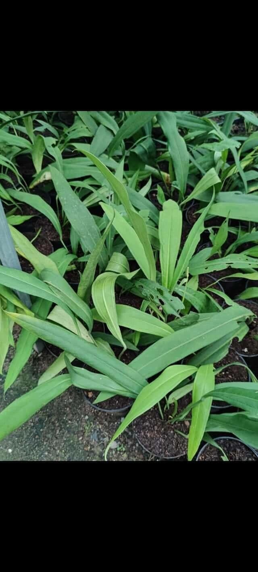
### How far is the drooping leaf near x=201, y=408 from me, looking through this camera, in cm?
The drooping leaf near x=201, y=408 sits about 104.1 cm away.

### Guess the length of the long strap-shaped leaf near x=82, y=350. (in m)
Around 0.350 m, longest side.

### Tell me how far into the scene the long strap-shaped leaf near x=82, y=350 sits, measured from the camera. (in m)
It's 1.067 m away.

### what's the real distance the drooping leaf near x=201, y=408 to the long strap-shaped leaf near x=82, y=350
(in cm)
Around 29.1 cm.

